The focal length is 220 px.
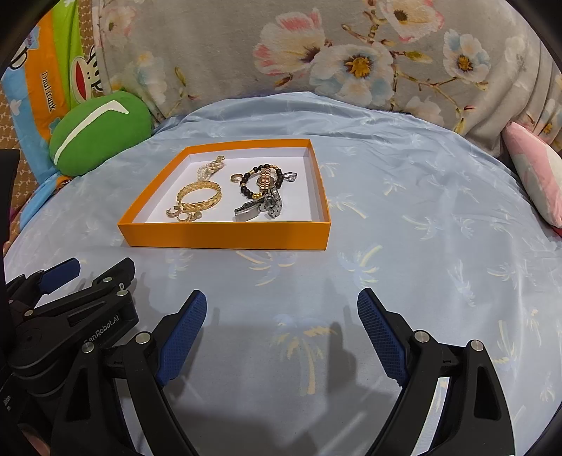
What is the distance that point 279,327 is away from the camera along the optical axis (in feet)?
0.443

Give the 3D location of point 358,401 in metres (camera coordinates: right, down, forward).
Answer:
(0.045, 0.097, 0.093)

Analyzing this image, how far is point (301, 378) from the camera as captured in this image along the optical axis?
0.108 meters

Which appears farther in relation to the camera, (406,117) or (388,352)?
(406,117)

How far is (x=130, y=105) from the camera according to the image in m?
0.447

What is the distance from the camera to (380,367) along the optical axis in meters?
0.108

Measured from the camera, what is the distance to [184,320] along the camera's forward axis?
0.266ft

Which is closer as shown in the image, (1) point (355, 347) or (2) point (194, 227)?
(1) point (355, 347)

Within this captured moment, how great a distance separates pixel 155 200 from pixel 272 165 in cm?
16.5

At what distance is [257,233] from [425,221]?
187 mm

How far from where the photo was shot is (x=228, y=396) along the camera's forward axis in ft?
0.324

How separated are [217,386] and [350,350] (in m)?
0.086

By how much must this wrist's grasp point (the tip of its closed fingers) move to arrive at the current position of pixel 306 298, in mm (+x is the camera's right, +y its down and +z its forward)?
(16, 9, 22)

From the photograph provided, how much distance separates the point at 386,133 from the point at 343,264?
36.3cm

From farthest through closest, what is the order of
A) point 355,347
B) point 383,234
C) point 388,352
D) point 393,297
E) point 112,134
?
point 112,134 → point 383,234 → point 393,297 → point 355,347 → point 388,352

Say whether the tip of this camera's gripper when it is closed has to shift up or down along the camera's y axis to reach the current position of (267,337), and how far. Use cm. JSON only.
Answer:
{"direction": "down", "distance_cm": 3.0}

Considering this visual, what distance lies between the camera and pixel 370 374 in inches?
4.15

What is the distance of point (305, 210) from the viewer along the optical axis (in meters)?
0.229

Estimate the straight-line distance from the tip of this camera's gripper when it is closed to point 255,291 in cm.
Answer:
3.5

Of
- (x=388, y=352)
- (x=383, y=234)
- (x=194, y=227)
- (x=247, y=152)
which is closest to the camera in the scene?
(x=388, y=352)

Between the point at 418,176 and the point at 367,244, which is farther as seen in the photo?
the point at 418,176

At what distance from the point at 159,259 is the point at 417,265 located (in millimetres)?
236

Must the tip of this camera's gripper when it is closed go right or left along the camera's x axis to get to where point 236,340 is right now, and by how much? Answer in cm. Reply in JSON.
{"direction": "left", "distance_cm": 3.1}

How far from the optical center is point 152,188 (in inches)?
9.20

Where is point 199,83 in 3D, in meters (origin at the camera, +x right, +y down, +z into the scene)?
(-0.230, -0.422, 0.460)

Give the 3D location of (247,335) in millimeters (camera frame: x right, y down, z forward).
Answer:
(-23, 66, 131)

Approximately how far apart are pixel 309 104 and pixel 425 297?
443 mm
